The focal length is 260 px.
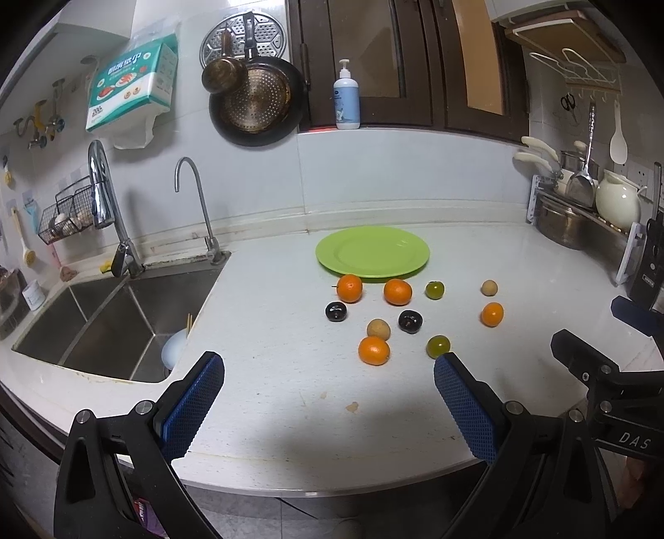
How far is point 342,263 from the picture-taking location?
17.94 inches

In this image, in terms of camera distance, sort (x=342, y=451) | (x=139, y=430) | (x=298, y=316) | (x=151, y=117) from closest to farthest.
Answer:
(x=139, y=430), (x=342, y=451), (x=298, y=316), (x=151, y=117)

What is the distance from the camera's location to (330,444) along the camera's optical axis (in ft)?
0.640

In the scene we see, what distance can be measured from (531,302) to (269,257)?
50.9 centimetres

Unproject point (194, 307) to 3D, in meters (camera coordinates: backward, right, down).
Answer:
(-0.583, -0.344, 0.067)

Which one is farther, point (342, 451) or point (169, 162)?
point (169, 162)

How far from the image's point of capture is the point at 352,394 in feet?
0.791

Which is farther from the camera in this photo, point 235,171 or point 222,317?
point 235,171

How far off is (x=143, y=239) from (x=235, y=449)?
2.227ft

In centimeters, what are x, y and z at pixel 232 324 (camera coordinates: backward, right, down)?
(-34.7, -14.0, 6.3)

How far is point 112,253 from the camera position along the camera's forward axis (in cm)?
59.8

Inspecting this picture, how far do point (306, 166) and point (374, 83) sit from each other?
30.6cm

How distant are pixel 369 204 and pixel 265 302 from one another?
37.9 centimetres

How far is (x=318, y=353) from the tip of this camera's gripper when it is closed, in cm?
17.1

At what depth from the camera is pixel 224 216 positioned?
1.984ft

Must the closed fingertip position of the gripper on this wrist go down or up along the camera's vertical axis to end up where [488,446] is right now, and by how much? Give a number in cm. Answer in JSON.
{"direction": "down", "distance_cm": 1.7}

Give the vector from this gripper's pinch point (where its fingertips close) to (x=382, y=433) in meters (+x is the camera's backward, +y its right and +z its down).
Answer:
(-0.069, 0.049, 0.105)

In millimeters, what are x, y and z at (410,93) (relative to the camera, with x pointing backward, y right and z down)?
(-516, 216, -497)

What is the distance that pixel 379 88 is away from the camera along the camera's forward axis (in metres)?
0.523

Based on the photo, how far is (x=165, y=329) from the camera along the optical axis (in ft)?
2.030

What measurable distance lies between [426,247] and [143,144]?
2.284 ft

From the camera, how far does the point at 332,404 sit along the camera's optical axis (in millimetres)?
233

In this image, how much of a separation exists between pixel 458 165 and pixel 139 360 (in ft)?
3.317

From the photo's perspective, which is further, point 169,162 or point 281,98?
point 169,162

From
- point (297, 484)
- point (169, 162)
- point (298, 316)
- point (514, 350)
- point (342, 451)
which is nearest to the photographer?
point (297, 484)

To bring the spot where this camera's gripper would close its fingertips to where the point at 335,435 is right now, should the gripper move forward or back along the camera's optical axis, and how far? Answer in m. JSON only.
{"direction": "forward", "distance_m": 0.072}

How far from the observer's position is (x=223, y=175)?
54.6 cm
